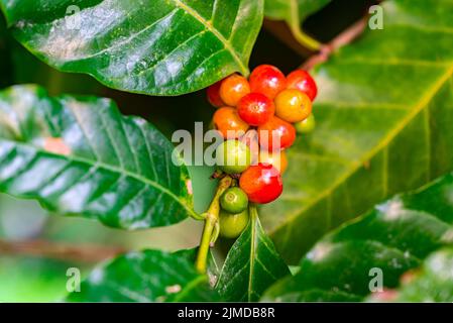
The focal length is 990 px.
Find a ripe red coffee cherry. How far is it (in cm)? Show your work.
Pixel: (261, 183)
Opposite edges: (240, 178), (282, 189)
Span in pixels = sqrt((282 - 240)**2 + (189 - 178)**2) = 43 px
Real span ~ 1.5 cm
Depth = focal length * real span / span in pixels = 990 * 1.5 / 43 = 34.5 cm
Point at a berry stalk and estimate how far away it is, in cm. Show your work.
Pixel: (211, 224)
Opposite edges: (198, 271), (224, 177)
Span in pixels = sqrt((224 - 198)**2 + (271 - 177)**2) = 98 px
Real span ~ 3.3 cm
Depth = focal length * real span / span in pixels = 990 * 3.3 / 98 = 33.3 cm
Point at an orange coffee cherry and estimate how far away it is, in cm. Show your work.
Pixel: (293, 105)
Opposite edges: (275, 102), (311, 110)
Span in pixels = sqrt((311 - 275)**2 + (110 - 102)**2) = 37 px
Real span ~ 1.3 cm
Depth = focal length * real span / span in pixels = 990 * 1.3 / 37 = 34.8 cm
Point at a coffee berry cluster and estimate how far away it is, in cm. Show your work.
Pixel: (257, 135)
Opposite edges: (229, 236), (275, 69)
Span in pixels = sqrt((275 - 229)**2 + (236 - 69)**2) = 173 px
Real span ~ 6.2 cm
Depth = focal length * real span / span in pixels = 990 * 6.2 / 173 = 35.5 cm
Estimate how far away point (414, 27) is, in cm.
41.7
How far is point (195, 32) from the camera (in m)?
0.350
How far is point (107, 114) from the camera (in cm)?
31.9
